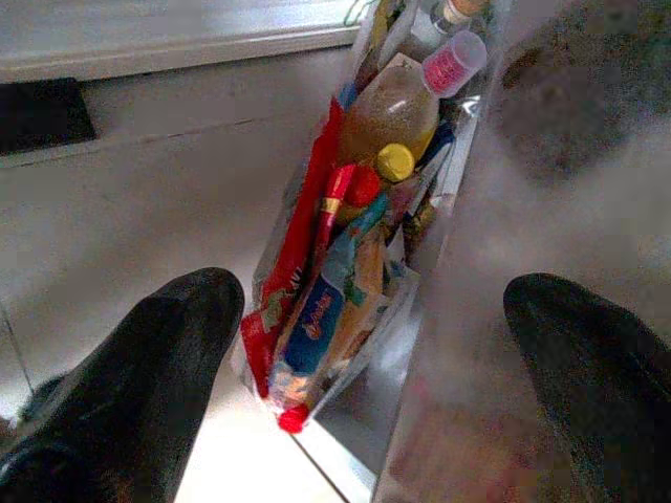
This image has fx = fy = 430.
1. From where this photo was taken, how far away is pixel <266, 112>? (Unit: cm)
66.2 centimeters
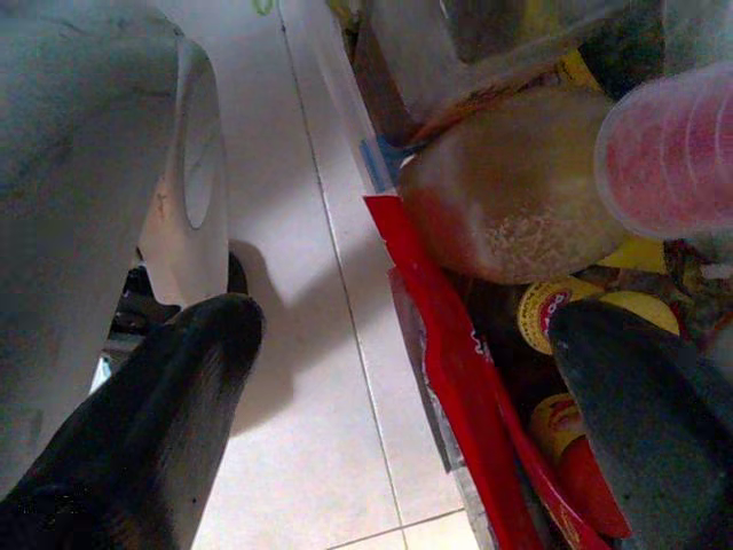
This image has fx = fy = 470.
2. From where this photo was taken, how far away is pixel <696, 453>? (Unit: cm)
6.0 centimeters
